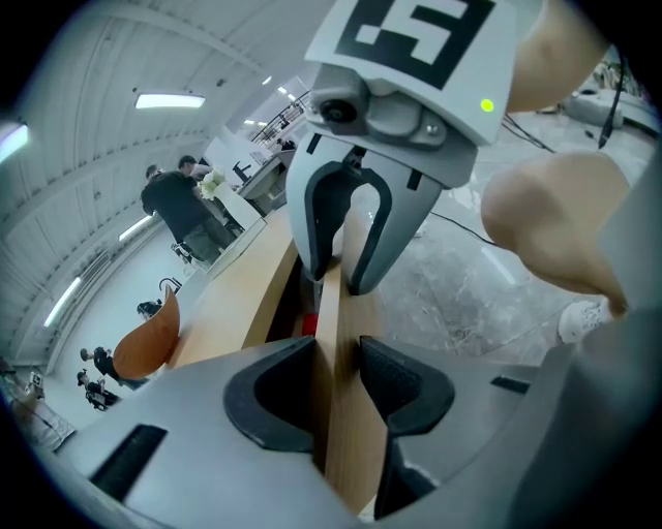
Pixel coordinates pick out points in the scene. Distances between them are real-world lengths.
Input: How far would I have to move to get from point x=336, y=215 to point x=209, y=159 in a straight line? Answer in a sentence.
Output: Point x=209, y=159 lies at a distance from point x=336, y=215 of about 442.7 cm.
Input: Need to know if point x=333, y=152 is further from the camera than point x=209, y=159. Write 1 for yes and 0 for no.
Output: 0
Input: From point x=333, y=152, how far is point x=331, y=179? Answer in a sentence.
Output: The estimated distance from point x=331, y=179 to point x=333, y=152 is 1.9 cm.
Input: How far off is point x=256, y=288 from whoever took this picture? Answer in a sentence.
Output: In camera coordinates, point x=256, y=288 has a depth of 15.3 cm.
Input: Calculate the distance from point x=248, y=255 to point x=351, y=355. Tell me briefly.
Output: Straight-line distance, point x=248, y=255 to point x=351, y=355: 29.2 cm.
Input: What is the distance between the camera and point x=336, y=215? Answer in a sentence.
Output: Relative to the camera, point x=336, y=215 sits at a depth of 13.1 cm.
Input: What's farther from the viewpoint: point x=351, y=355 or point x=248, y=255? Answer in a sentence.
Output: Of point x=351, y=355 and point x=248, y=255, the more remote from the camera is point x=248, y=255.
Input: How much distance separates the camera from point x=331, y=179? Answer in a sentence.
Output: Point x=331, y=179 lies at roughly 10.1 cm from the camera.
